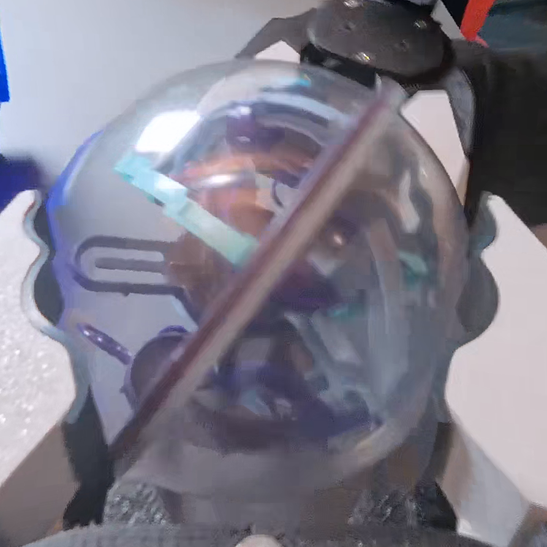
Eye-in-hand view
<question>Tell me the distance from the camera to pixel column 357, row 179. A rough figure will do.</question>
<answer>About 13 centimetres.</answer>
<question>Based on this photo, what's the distance between pixel column 288, row 224 and pixel column 208, row 322? A rough figure will do.</question>
<answer>About 3 centimetres.</answer>
<question>Camera distance of pixel column 414, row 289? A rough figure will do.</question>
<answer>About 14 centimetres.</answer>
<question>Compared with pixel column 410, row 274, is pixel column 288, row 224 closer to the camera?</question>
<answer>Yes.</answer>
<question>Judging from the image, how far is pixel column 414, row 289 from pixel column 135, row 295? A rough figure will do.</question>
<answer>About 7 centimetres.</answer>
<question>Find the depth of pixel column 300, row 484. A rough figure will do.</question>
<answer>About 14 centimetres.</answer>
